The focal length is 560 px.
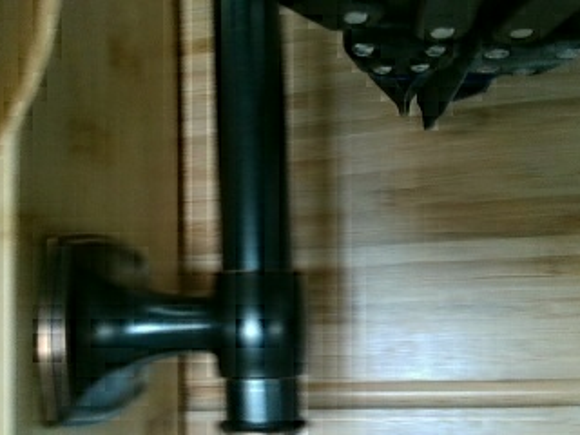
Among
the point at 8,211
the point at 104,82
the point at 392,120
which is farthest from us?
the point at 392,120

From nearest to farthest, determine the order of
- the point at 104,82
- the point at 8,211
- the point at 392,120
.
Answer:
the point at 8,211
the point at 104,82
the point at 392,120

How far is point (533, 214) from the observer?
0.206 metres

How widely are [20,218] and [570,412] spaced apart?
0.189 meters

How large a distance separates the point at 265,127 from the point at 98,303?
0.065 metres

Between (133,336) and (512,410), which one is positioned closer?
(133,336)

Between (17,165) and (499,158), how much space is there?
6.43 inches

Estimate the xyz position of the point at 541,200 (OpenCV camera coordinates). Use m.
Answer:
(0.094, -0.006, 0.206)

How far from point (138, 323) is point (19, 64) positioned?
0.076 metres

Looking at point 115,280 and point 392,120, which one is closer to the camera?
point 115,280

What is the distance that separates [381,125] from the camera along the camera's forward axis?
224 mm

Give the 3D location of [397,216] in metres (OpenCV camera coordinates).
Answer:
(0.042, 0.000, 0.218)

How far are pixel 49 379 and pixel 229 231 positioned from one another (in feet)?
0.189

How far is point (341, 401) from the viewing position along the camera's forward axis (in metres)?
0.217

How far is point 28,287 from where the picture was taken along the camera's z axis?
0.141m

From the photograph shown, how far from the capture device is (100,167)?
0.179m

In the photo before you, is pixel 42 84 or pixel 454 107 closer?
pixel 42 84

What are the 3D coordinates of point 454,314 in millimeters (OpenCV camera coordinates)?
(62, 37, 210)

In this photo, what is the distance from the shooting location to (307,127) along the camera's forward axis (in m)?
0.231

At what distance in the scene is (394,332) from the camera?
0.214 metres

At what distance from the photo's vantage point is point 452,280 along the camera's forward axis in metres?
0.211

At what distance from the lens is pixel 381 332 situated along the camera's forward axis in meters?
0.216

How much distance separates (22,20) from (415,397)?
7.07 inches
